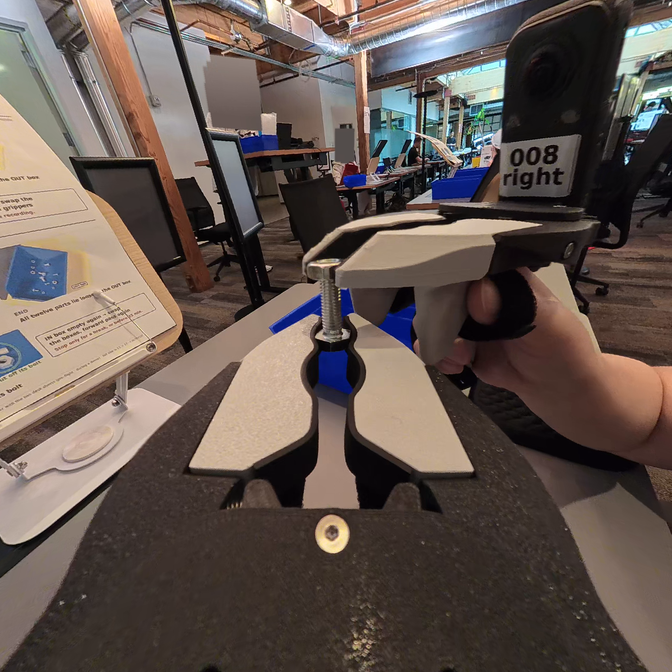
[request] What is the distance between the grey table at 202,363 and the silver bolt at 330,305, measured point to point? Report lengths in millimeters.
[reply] 561 mm
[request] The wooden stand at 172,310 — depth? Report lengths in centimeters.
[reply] It's 43.3 cm away.
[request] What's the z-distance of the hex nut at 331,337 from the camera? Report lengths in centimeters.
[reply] Somewhere near 11.2 cm.
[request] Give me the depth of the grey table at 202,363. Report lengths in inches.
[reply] 23.3 in from the camera.
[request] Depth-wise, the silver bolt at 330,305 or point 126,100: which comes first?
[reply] It looks like the silver bolt at 330,305 is nearer.
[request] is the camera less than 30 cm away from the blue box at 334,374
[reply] No.
